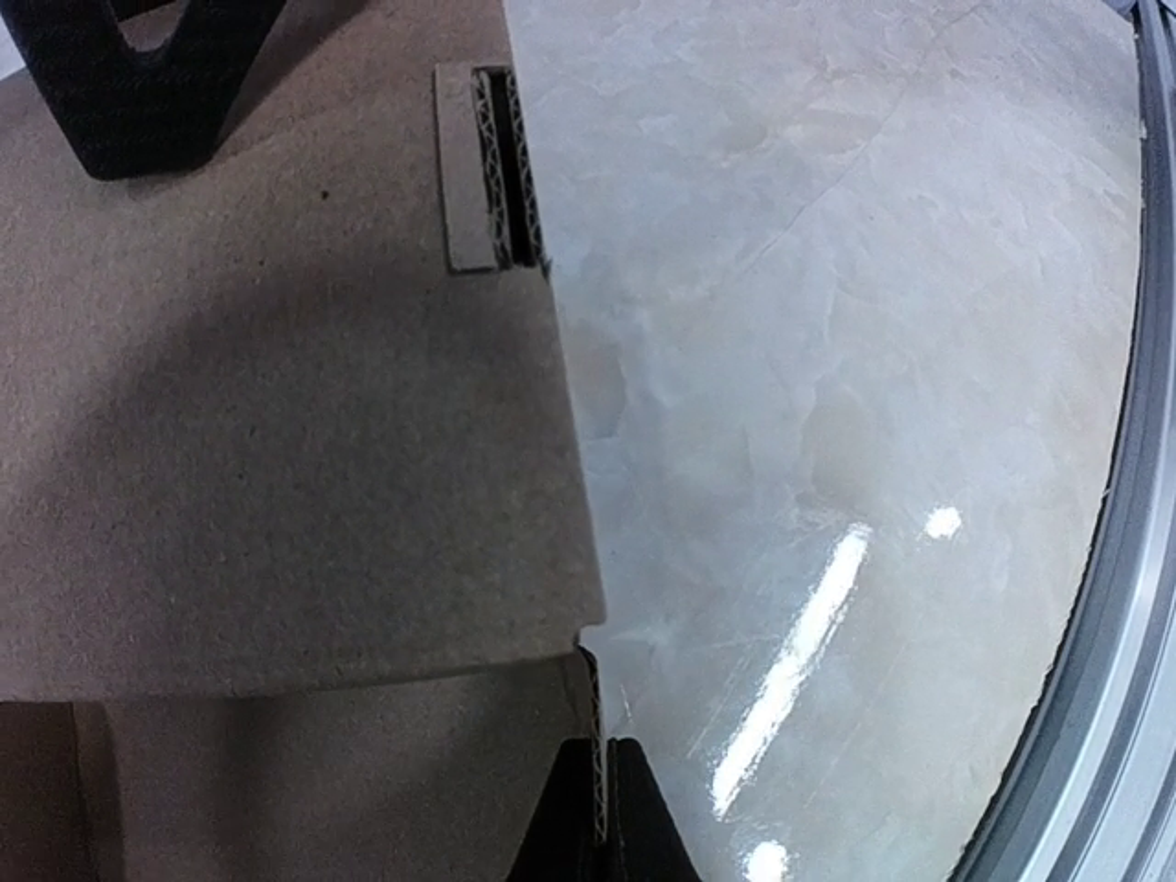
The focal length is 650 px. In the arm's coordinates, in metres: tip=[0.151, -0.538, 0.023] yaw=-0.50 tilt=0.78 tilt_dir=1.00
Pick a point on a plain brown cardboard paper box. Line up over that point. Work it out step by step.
Plain brown cardboard paper box: pixel (291, 463)
Going straight down, the gripper lands at: (592, 750)
Error right in the image ≈ -0.032 m
Error up in the image ≈ 0.035 m
Image right, in the arm's axes = (cos(yaw), sin(yaw)) = (cos(-0.50), sin(-0.50)) = (0.878, -0.479)
Image up, in the arm's axes = (-sin(yaw), cos(yaw)) = (0.479, 0.878)
Move = error right · image right + error up · image up = -0.032 · (0.878, -0.479) + 0.035 · (0.479, 0.878) = (-0.011, 0.046) m
Target = tip + move = (0.151, -0.538) + (-0.011, 0.046) = (0.140, -0.492) m
Length of the move = √((-0.011)² + 0.046²) = 0.047 m
Lined up before moving (within 0.02 m)? 0.047 ≥ 0.02, so no
